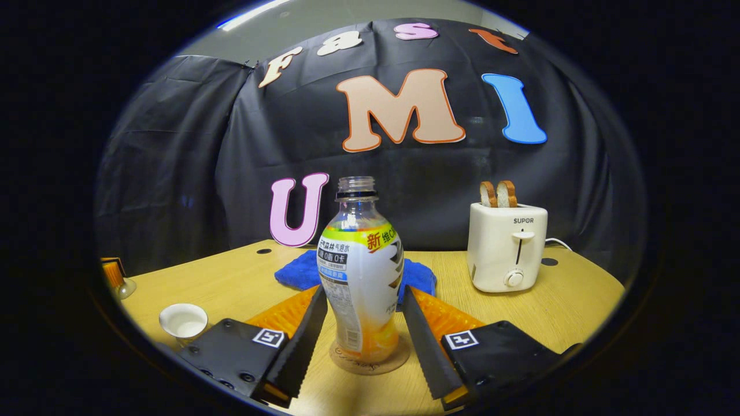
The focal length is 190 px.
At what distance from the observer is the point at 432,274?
32.4 cm

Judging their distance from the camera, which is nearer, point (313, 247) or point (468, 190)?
point (468, 190)

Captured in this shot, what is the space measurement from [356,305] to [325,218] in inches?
22.95

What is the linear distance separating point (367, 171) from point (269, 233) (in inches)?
22.22

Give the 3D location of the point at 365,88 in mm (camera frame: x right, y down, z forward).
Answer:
(-14, -465, 478)

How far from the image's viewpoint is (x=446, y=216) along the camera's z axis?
0.53m

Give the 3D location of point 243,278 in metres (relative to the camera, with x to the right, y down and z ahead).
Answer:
(-0.321, 0.190, 0.357)

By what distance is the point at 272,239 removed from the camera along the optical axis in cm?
75.8

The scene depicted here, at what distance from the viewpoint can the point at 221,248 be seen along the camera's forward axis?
69.9 centimetres

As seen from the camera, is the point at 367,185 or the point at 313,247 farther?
the point at 313,247

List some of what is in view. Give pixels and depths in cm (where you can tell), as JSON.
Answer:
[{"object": "blue cloth", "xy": [419, 275], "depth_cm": 30.6}, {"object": "round coaster", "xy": [372, 367]}, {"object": "water bottle", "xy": [362, 271]}, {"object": "white toaster", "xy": [507, 248], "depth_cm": 23.2}, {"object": "white teacup", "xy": [183, 320]}, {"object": "counter", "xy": [566, 307]}]

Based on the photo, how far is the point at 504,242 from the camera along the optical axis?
0.767 feet

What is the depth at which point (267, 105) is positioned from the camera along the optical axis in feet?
2.29

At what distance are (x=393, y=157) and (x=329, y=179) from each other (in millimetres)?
250

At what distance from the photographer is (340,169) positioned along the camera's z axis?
61.3 cm

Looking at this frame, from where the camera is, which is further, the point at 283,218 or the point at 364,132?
the point at 283,218

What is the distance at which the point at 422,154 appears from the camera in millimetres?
503

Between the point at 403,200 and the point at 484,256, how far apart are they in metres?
0.34
